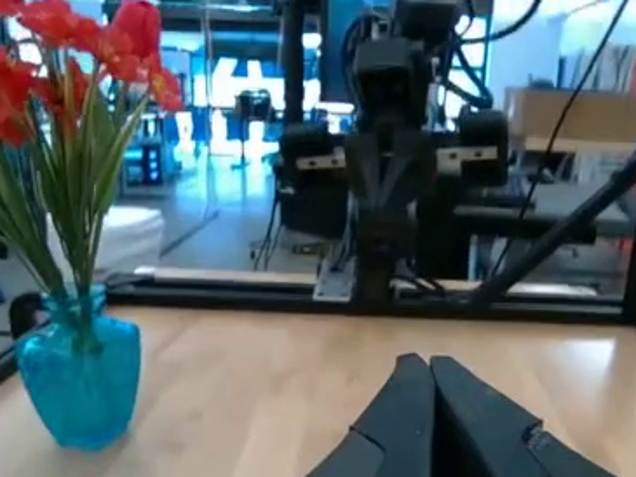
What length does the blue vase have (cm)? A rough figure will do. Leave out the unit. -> 13
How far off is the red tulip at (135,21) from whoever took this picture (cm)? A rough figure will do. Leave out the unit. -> 36
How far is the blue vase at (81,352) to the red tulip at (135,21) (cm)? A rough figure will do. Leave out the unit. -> 24
